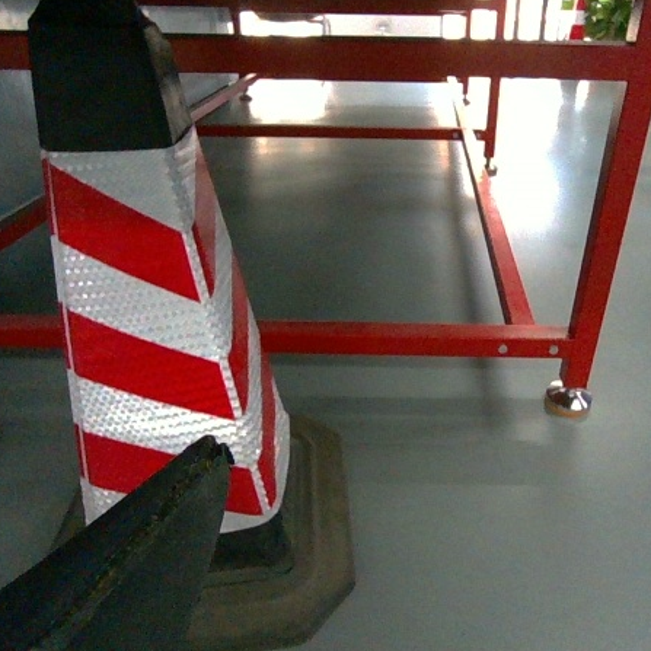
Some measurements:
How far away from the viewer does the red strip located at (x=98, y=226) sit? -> 19.3 inches
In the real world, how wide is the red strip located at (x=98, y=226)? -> 2.1 inches
